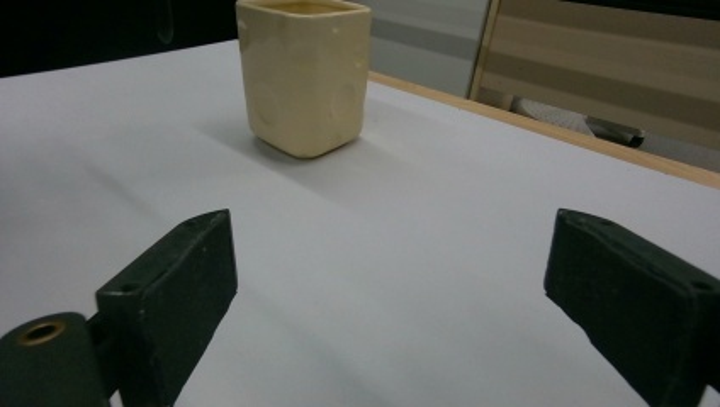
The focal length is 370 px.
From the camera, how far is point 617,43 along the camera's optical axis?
112.0 centimetres

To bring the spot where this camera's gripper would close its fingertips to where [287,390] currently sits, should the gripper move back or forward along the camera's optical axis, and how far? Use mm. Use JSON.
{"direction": "forward", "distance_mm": 39}

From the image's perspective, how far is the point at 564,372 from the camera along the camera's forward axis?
0.165 meters

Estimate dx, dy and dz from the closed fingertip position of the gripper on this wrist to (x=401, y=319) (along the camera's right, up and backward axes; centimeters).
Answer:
(1.2, -5.1, -7.1)

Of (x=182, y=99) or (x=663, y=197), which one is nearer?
(x=663, y=197)

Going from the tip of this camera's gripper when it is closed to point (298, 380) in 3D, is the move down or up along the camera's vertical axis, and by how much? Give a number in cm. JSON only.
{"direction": "down", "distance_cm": 6.8}

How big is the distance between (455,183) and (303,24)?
0.159 meters

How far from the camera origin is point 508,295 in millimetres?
200

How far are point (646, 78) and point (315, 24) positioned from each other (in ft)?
4.226

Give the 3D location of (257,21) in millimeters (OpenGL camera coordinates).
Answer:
(-71, 127, -255)

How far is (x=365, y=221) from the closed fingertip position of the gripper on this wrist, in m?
0.132

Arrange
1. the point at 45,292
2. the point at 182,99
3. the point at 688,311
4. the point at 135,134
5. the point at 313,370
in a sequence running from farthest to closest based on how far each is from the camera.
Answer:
the point at 182,99 > the point at 135,134 > the point at 45,292 > the point at 313,370 > the point at 688,311

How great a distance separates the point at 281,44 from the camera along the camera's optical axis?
248mm

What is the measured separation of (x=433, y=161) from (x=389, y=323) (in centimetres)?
17.1

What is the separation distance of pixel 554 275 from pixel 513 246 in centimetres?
14.6

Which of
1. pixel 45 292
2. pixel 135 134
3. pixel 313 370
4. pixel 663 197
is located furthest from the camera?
pixel 135 134

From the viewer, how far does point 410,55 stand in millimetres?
1526

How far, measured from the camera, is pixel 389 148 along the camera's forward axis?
331mm

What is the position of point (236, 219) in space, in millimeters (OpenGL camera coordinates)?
(-79, -11, -238)

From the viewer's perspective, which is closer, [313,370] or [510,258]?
[313,370]

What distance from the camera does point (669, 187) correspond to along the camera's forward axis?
1.005 ft

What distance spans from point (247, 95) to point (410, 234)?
17.5 cm

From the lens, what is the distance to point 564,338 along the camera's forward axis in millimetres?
180

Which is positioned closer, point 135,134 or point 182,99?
point 135,134

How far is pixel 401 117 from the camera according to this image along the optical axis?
0.390 meters

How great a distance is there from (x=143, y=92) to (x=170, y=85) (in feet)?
0.104

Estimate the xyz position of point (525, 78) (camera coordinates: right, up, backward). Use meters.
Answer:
(0.605, 0.453, -1.337)
